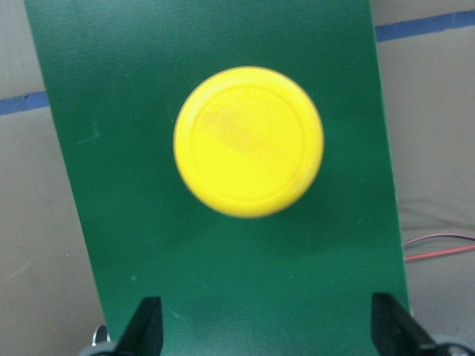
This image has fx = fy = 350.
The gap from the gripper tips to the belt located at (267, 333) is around 2.4 cm.
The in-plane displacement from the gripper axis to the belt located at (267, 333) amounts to 0.3 cm right and 2.2 cm down.
